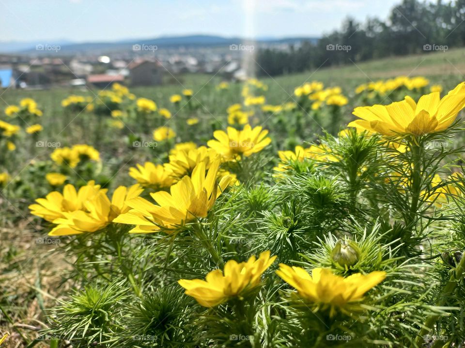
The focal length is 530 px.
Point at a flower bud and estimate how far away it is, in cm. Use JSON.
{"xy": [345, 253], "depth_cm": 25.3}
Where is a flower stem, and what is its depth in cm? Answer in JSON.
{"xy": [415, 184], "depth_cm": 29.6}
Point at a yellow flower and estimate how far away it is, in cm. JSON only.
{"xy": [177, 201], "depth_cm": 26.4}
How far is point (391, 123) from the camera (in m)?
0.277
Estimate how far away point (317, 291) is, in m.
0.226
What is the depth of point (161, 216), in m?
0.259
